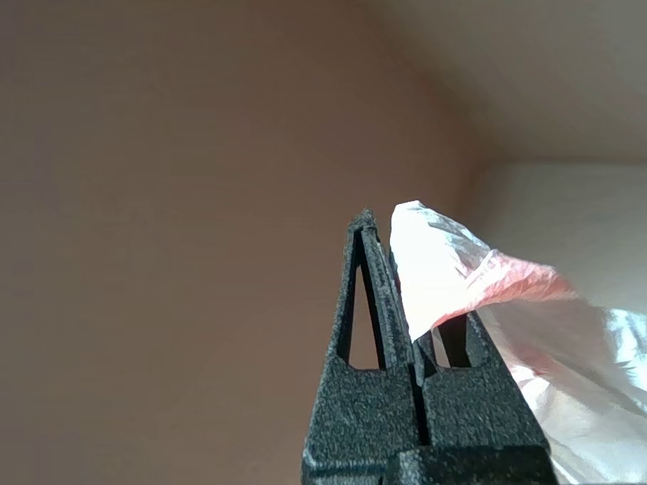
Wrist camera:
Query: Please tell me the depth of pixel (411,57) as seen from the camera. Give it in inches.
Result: The camera is 40.3 inches from pixel (411,57).
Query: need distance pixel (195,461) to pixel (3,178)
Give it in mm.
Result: Just about 492 millimetres.
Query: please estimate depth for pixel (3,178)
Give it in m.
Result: Maybe 0.597 metres.
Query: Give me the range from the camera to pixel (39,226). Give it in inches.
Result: It's roughly 24.4 inches from the lens.
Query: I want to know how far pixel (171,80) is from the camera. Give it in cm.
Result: Estimated at 73.1 centimetres.
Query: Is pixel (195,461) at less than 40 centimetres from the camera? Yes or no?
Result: No
